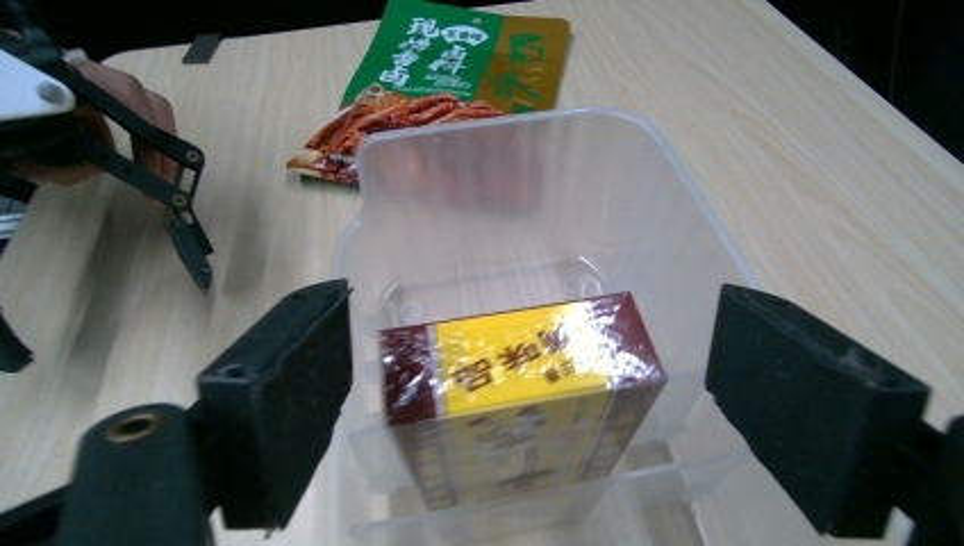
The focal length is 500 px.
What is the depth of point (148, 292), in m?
0.273
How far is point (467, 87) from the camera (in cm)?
36.6
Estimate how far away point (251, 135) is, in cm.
35.5
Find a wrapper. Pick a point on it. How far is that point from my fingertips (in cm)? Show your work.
Where the fingertips would meet: at (520, 301), depth ≈ 11.2 cm
Wrapper: at (524, 387), depth ≈ 10.1 cm
Forward = object depth − fingertip depth = 10.1 − 11.2 = -1.1 cm
Right of the fingertips ≈ 0.0 cm
Down from the fingertips ≈ 1.7 cm
Total distance = √(forward² + right² + down²) = √((-1.1)² + 0.0² + 1.7²) = 2.0 cm
